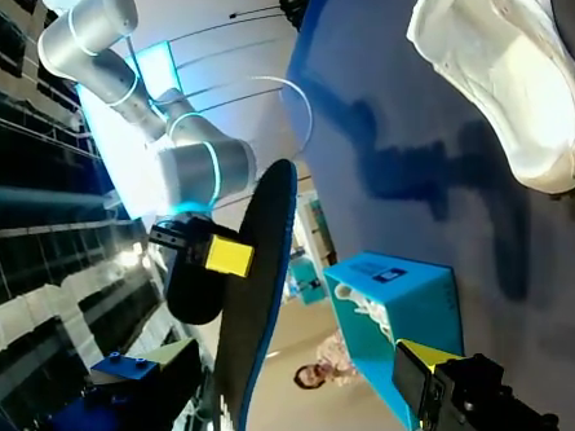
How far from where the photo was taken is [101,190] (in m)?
5.19

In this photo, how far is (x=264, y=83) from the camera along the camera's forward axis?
2109 mm

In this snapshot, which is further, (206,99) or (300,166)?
(300,166)

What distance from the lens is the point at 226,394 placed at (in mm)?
169

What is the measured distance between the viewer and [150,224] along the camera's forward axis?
216.9 centimetres

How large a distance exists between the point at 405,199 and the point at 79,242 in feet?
18.43

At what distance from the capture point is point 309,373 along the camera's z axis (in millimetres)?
1760

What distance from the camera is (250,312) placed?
0.16 meters

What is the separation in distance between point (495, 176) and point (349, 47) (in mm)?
370

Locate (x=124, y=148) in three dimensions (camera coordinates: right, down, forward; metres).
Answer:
(-1.020, -0.442, 1.466)

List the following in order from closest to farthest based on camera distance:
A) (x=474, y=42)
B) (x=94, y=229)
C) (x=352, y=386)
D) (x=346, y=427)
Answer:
(x=474, y=42) → (x=346, y=427) → (x=352, y=386) → (x=94, y=229)

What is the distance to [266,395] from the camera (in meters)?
2.22

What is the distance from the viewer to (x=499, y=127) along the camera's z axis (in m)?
0.16

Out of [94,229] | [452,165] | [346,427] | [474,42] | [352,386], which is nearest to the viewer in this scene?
[474,42]

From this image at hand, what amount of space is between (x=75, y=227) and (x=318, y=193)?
17.247ft

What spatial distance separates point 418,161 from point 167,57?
1589 mm

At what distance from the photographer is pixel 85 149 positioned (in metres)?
4.82

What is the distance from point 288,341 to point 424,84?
278.6 cm

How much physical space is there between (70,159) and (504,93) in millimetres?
6362

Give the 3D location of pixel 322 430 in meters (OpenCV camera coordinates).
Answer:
(0.266, 1.709, 1.683)

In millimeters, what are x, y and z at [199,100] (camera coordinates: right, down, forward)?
(-721, -954, 2030)

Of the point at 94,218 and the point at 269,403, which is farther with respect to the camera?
the point at 94,218

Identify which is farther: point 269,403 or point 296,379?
point 269,403
